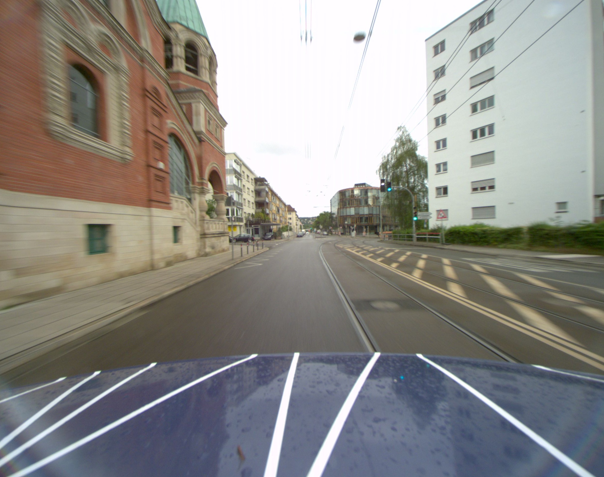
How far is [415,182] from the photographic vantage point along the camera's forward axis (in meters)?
32.9

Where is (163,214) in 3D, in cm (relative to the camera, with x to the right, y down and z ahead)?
(-629, -109, 1065)

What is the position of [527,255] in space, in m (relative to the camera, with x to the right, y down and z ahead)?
(11.93, 0.90, 12.92)

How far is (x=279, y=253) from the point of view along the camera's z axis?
18428mm

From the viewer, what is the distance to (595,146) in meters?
21.0

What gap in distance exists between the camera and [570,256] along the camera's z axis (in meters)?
11.6

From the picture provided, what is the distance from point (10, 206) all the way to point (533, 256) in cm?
2017

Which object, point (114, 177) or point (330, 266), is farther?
point (330, 266)

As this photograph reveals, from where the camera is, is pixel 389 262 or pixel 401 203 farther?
pixel 401 203

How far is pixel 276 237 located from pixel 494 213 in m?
36.1

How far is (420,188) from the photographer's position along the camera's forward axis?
38.3m

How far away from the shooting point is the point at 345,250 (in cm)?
1931

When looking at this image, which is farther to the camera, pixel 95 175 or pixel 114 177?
pixel 114 177

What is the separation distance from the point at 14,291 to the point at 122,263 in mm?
3171

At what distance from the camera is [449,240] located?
21.4 meters

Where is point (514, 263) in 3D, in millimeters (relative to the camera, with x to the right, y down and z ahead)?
(10264, 1164, 11789)

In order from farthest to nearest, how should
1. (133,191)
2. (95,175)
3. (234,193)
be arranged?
1. (234,193)
2. (133,191)
3. (95,175)

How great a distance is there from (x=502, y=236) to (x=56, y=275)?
22.1 meters

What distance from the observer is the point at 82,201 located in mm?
6957

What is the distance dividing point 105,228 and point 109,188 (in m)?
1.37

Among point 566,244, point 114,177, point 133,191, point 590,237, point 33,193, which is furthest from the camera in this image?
point 566,244

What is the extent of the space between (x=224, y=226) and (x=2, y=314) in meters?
13.9

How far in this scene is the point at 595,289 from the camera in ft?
21.1
